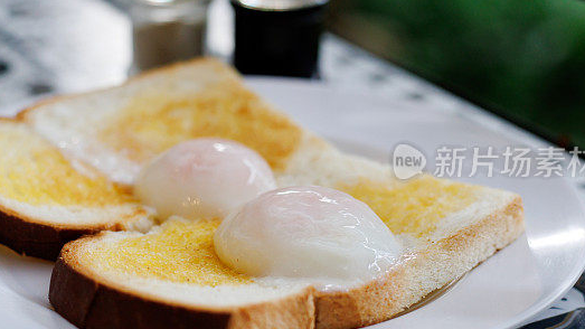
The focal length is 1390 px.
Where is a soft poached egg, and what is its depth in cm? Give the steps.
Position in the image: (308, 238)
Edge pixels: (216, 232), (402, 247)
Size in the image = sqrt((402 - 216)^2 + (247 - 232)^2) = 187 px
True size: about 6.3 cm
Depth = focal length * true size / size in the image = 1390 * 6.3 / 187 = 46.8 cm
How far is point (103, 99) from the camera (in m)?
0.630
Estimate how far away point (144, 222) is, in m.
0.525
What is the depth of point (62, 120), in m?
0.607
